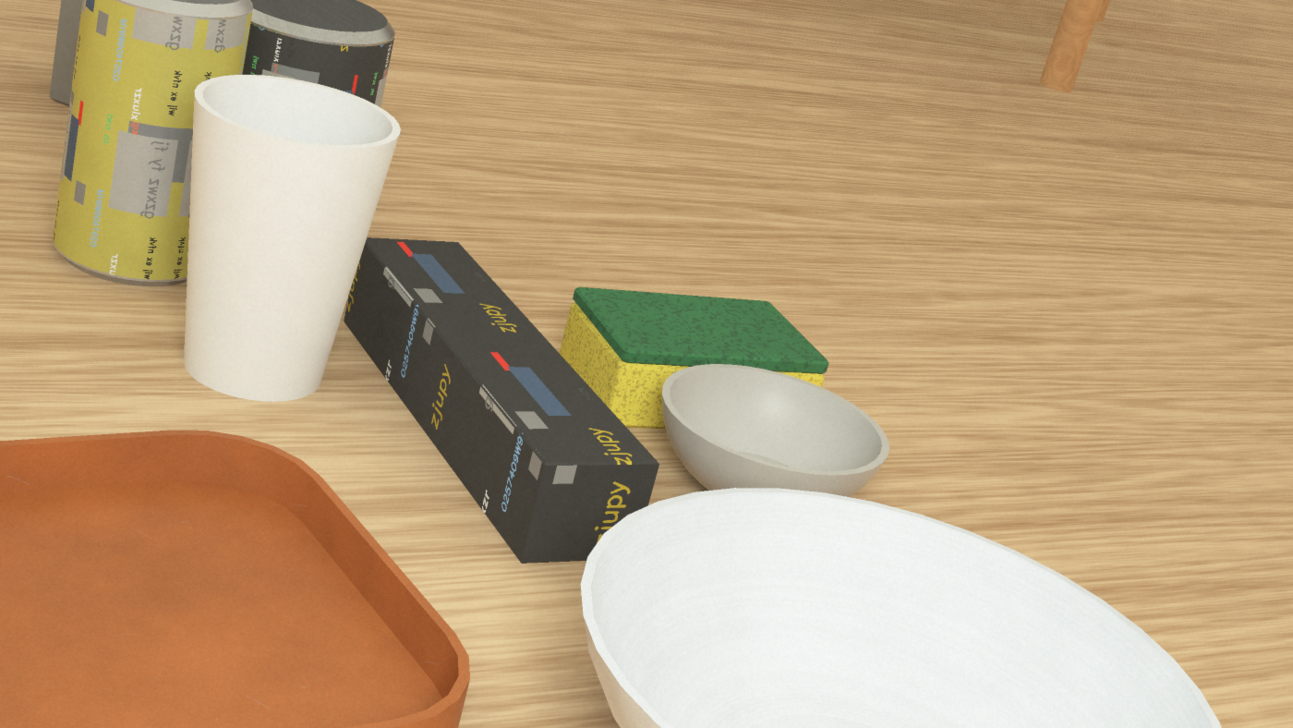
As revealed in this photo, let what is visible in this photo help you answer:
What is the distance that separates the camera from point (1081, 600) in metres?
0.621

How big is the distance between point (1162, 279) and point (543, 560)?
617 mm

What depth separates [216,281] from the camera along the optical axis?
703 mm

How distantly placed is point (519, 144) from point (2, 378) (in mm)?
452

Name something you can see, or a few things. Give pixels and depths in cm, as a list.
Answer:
- sponge (673, 340): 78.4 cm
- box (497, 399): 68.1 cm

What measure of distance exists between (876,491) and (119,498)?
310mm

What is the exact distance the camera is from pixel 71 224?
0.784 m

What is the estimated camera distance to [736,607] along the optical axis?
0.623 metres

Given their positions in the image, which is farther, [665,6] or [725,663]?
[665,6]

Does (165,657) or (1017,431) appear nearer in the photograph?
(165,657)

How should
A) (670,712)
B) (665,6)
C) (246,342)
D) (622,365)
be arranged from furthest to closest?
(665,6), (622,365), (246,342), (670,712)

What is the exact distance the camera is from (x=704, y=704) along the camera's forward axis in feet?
1.950

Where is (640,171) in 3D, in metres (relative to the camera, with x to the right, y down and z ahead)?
(-0.003, -0.111, 1.103)

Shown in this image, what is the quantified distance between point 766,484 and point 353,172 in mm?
189

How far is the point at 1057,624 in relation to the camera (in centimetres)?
62.3

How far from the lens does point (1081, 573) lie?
76.1cm

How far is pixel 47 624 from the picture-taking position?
556 millimetres

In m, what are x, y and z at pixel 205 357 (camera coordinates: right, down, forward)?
(-0.166, -0.003, 0.720)
